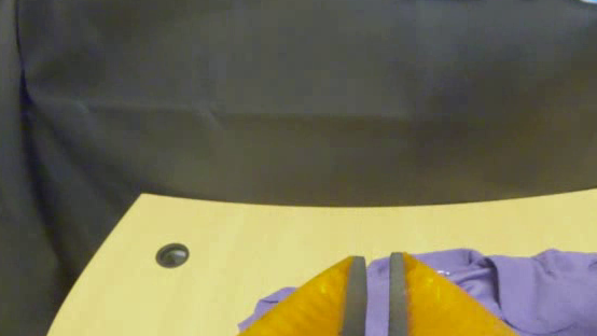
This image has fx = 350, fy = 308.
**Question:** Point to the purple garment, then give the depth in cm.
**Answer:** [554, 298], 30.0 cm

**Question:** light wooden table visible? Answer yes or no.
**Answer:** yes

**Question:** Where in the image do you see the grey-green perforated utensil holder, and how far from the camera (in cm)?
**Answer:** not in view

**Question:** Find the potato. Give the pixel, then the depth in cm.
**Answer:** not visible

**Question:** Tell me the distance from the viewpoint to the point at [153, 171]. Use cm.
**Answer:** 67.3

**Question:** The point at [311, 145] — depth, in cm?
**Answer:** 53.0

